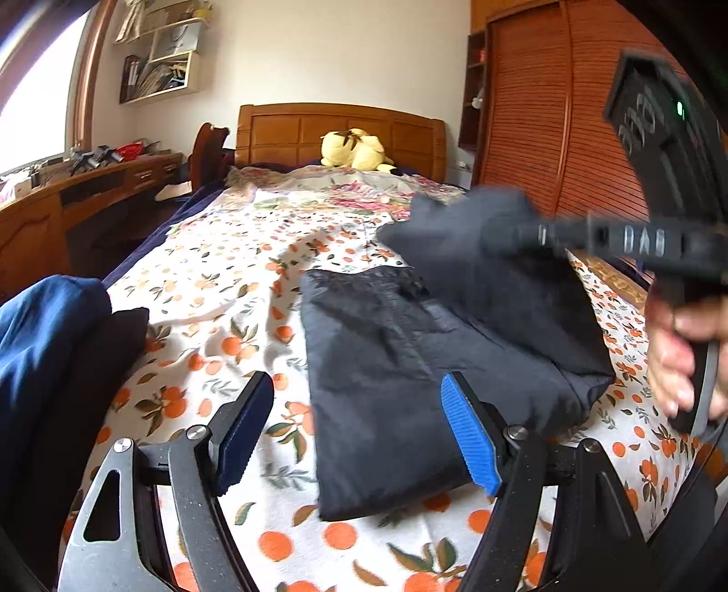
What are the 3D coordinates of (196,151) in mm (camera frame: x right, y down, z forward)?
(-638, -619, 860)

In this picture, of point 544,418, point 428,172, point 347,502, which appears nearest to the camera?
point 347,502

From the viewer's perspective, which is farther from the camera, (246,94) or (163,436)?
(246,94)

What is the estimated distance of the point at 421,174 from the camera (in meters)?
1.71

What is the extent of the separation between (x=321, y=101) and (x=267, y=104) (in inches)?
13.67

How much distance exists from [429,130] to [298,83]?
0.94 meters

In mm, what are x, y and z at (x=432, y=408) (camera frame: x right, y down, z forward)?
(50, 67, 174)

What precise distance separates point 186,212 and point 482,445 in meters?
0.99

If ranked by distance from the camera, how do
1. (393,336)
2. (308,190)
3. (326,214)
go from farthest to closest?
(308,190) > (326,214) > (393,336)

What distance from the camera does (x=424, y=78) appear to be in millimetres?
1443

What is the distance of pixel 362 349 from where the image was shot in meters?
0.24

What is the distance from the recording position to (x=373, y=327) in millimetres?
273

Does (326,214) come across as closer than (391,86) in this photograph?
Yes

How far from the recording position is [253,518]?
0.417 ft

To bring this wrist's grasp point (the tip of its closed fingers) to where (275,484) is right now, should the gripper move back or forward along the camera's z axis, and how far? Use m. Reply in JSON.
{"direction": "forward", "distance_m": 0.022}

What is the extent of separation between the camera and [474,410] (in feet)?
0.28

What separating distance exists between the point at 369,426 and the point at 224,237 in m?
0.56

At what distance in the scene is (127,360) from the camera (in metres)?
0.21

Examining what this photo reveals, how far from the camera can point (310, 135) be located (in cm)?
148.6

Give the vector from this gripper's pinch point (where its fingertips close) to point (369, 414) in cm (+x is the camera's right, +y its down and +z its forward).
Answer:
(0.8, 3.3, 3.9)

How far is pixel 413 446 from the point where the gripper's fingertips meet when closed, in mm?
58

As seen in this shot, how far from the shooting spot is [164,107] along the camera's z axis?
1170 mm

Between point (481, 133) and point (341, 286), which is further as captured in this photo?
point (481, 133)

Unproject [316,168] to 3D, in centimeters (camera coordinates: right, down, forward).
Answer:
(-21.7, -74.5, 136.6)

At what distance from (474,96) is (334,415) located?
85.18 inches

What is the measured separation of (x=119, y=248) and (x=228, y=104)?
1191 mm

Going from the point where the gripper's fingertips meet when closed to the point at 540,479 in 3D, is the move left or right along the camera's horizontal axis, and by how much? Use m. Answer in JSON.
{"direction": "right", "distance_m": 0.047}
